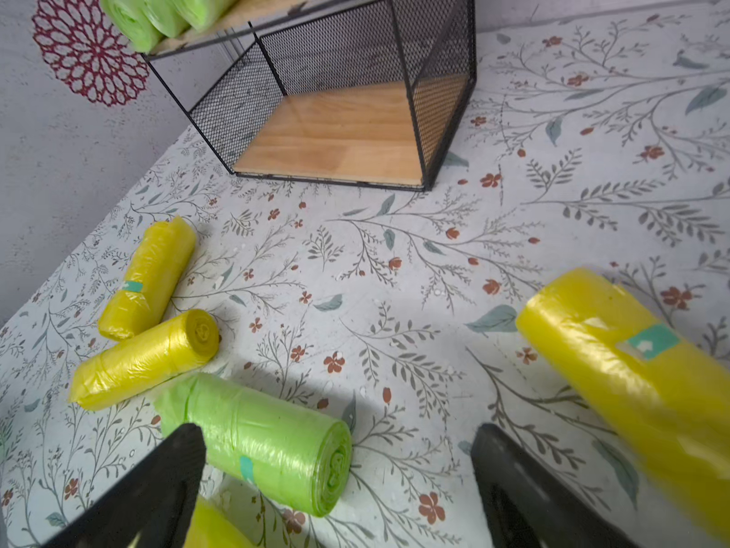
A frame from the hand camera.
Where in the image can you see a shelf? (339, 138)
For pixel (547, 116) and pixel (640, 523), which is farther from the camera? Seen from the camera, of pixel (547, 116) and pixel (640, 523) the further one is pixel (547, 116).
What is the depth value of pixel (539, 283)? From the viewpoint of this photo, pixel (539, 283) is 8.9 inches away.
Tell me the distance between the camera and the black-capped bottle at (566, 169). I can't find the black-capped bottle in this picture.
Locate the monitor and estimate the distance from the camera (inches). I can't find the monitor in this picture.
